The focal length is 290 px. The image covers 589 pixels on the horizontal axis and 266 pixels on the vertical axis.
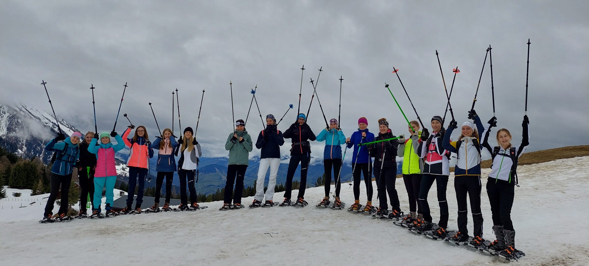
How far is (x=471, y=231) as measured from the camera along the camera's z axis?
651 centimetres

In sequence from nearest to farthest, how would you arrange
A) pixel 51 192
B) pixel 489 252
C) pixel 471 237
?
pixel 489 252 → pixel 471 237 → pixel 51 192

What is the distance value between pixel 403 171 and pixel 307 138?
2.97 metres

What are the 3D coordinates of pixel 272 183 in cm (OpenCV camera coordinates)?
(-67, 151, 855)

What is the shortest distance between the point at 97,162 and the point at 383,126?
25.3 ft

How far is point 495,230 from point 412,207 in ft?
6.15

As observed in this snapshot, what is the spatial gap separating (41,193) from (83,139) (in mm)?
73617

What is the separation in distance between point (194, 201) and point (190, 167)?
120cm

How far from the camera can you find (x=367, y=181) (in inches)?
310

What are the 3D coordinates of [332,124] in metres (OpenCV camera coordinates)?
(1.12, -0.24, 8.49)

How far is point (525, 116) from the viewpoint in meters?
5.07

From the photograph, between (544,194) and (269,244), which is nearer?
(269,244)

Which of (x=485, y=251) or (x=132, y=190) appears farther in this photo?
(x=132, y=190)

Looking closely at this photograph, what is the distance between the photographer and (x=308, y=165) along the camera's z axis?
8.62 meters

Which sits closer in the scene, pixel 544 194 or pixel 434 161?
pixel 434 161

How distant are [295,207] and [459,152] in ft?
15.8

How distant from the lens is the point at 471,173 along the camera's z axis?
5.27m

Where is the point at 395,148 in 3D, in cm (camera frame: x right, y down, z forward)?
(251, 39, 715)

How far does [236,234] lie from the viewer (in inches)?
222

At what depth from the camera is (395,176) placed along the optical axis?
23.6 ft

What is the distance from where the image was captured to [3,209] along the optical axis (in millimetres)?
39188

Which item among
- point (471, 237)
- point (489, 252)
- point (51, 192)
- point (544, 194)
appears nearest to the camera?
point (489, 252)

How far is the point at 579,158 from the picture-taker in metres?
15.5
